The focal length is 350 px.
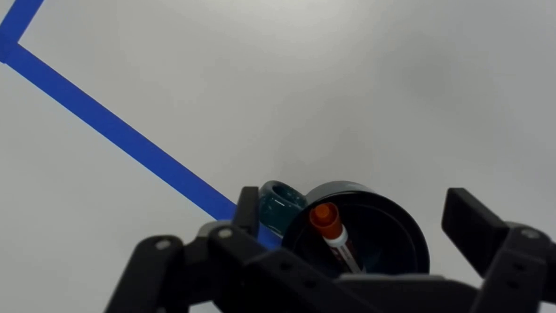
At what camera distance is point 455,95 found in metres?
0.31

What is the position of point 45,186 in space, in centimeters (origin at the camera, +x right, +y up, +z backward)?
(-23.5, -3.1, -35.5)

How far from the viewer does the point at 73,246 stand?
1.168ft

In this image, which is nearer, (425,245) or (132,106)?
(425,245)

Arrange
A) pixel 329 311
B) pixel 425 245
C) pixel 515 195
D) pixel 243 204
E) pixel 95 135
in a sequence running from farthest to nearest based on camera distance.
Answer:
pixel 95 135 > pixel 515 195 > pixel 425 245 > pixel 243 204 > pixel 329 311

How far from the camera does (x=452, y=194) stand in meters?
0.15

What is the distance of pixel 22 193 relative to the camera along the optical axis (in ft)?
1.17

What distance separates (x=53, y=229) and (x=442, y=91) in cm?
40.3

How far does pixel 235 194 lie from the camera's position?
334 millimetres

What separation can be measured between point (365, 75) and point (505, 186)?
6.35 inches

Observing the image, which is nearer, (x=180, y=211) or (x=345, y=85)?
(x=345, y=85)

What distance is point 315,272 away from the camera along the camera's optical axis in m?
0.09

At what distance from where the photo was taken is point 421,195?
0.32 metres

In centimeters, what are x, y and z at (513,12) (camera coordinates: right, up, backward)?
(20.4, 12.5, -29.8)

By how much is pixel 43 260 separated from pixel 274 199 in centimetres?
27.2

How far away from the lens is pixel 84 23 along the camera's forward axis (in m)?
0.34

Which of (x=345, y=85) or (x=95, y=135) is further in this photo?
(x=95, y=135)

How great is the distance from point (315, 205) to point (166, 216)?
17.7cm

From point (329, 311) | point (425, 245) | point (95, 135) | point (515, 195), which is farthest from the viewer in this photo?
point (95, 135)

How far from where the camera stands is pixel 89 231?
13.90 inches

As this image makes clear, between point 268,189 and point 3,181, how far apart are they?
0.948 ft

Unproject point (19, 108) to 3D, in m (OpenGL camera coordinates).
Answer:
(-0.259, 0.048, -0.352)

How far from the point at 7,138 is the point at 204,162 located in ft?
0.67
